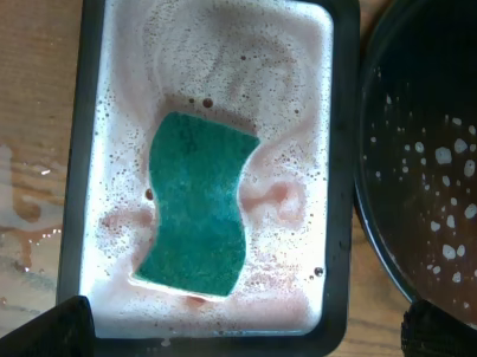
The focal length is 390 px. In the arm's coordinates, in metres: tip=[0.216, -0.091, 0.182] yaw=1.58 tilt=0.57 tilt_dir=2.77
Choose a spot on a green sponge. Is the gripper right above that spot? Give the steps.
Green sponge: pixel (200, 153)
Spot straight below the gripper: (188, 247)
Offset right in the image ≈ 0.007 m
Offset up in the image ≈ 0.065 m
Image right, in the arm's axes = (cos(yaw), sin(yaw)) = (cos(1.58), sin(1.58)) = (-0.009, 1.000)
Image up, in the arm's axes = (-sin(yaw), cos(yaw)) = (-1.000, -0.009)
Move = offset right × image right + offset up × image up = 0.007 × (-0.009, 1.000) + 0.065 × (-1.000, -0.009) = (-0.065, 0.006) m
New position = tip + move = (0.216, -0.091) + (-0.065, 0.006) = (0.151, -0.085) m
Distance to move = √((-0.065)² + 0.006²) = 0.065 m
Lined up (within 0.02 m)? 0.065 ≥ 0.02, so no
